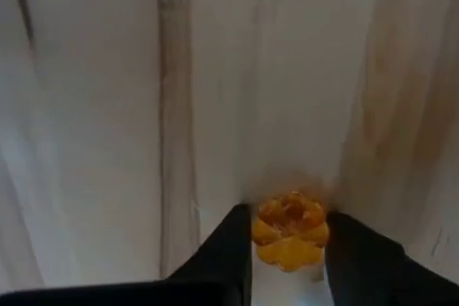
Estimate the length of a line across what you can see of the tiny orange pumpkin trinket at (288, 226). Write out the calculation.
Physical span ≈ 2.1 cm
Opposite edges: (279, 196), (301, 266)
Apparent span = √((301 - 279)² + (266 - 196)²) = 73 px
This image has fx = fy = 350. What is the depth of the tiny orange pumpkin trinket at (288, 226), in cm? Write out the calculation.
Depth = focal length × physical span / apparent span = 350 × 2.1 / 73 = 10.1 cm
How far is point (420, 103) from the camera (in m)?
0.08
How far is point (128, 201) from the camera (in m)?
0.11
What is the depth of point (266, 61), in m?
0.09
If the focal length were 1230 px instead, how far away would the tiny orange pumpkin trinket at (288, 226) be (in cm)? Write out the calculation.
Depth = focal length × physical span / apparent span = 1230 × 2.1 / 73 = 35.4 cm
